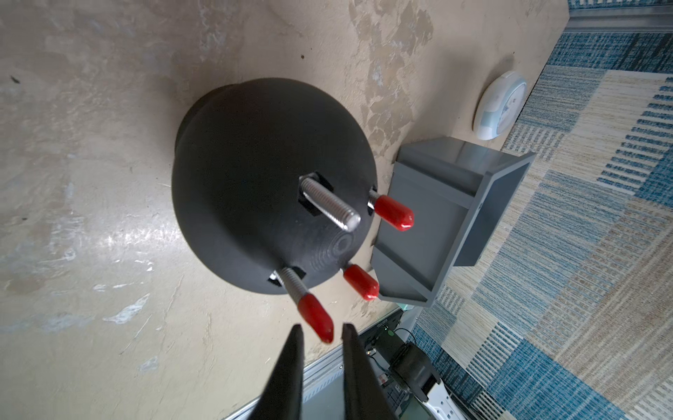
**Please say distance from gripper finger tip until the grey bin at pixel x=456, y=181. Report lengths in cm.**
Around 23.4 cm.

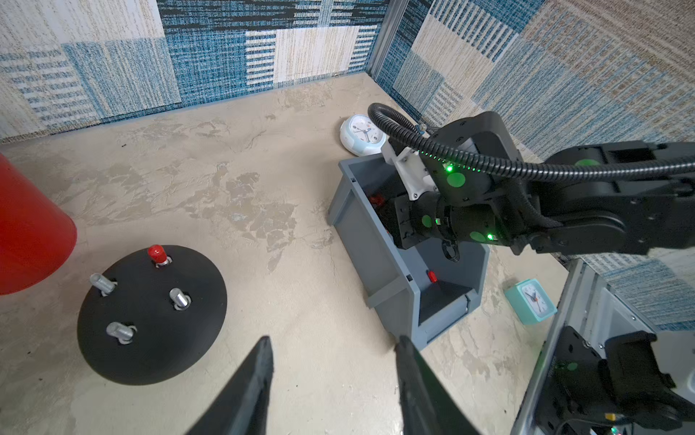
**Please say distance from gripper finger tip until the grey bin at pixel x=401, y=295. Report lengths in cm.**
Around 22.0 cm.

